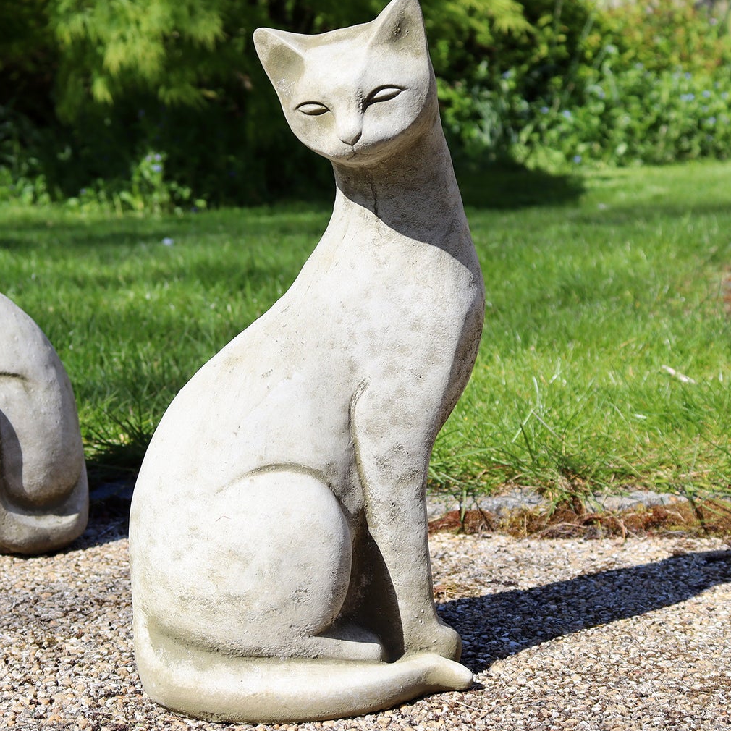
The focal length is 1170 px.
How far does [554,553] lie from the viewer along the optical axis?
2839mm

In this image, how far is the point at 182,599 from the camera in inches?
77.3

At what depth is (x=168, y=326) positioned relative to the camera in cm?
443

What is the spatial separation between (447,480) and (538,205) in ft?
17.8

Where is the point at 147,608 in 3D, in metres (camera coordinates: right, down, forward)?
(-0.38, 0.42, 2.03)

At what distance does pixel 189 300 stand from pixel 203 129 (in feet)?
12.5

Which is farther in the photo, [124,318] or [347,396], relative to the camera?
[124,318]

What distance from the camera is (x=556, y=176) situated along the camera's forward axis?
9539 mm

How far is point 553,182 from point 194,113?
290 centimetres

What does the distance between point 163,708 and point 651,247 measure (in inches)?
174

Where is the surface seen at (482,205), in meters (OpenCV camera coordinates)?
(0.84, -1.16, 8.42)

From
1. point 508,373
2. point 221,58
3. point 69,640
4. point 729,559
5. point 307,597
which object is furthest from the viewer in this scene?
point 221,58

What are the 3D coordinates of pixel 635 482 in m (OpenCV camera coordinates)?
(0.71, 0.31, 3.14)

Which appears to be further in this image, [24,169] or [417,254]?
[24,169]

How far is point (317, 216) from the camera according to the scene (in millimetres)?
7593

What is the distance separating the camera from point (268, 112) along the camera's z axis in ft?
26.5

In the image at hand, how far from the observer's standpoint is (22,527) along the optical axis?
2.77 metres

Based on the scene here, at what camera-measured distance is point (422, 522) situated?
81.0 inches

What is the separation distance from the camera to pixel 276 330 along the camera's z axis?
2.00 metres

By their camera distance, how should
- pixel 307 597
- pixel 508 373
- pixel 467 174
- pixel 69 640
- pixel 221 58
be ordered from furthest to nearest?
pixel 467 174
pixel 221 58
pixel 508 373
pixel 69 640
pixel 307 597

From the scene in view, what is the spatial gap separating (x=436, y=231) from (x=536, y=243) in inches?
170

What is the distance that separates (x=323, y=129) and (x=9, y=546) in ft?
4.76

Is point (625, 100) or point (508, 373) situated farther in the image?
point (625, 100)
